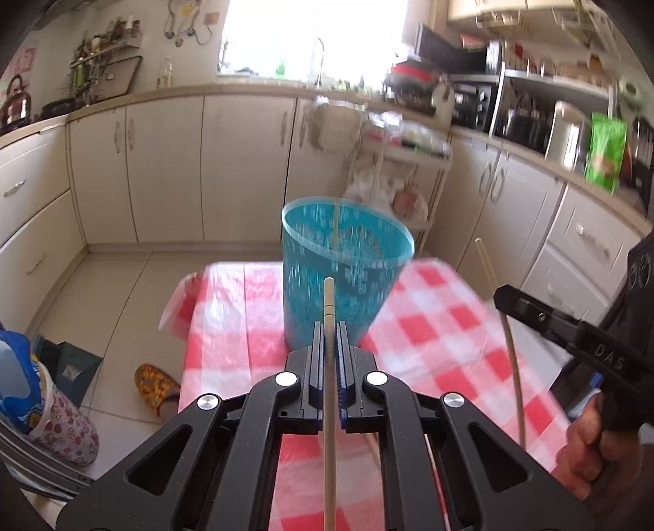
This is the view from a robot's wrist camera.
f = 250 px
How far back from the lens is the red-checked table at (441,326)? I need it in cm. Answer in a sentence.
From the viewpoint of this photo, the red-checked table at (441,326) is 36.5 centimetres away.
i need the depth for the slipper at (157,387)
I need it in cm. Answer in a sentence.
The distance between the lens and the slipper at (157,387) is 48.0 centimetres.
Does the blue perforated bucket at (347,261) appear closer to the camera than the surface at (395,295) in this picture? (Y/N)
Y
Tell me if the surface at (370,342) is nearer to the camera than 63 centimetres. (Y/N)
Y
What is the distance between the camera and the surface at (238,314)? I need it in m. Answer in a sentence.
Looking through the camera, the surface at (238,314) is about 0.323 metres away.
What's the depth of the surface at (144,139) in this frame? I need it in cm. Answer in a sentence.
In this image, the depth of the surface at (144,139) is roughly 74.3 centimetres.
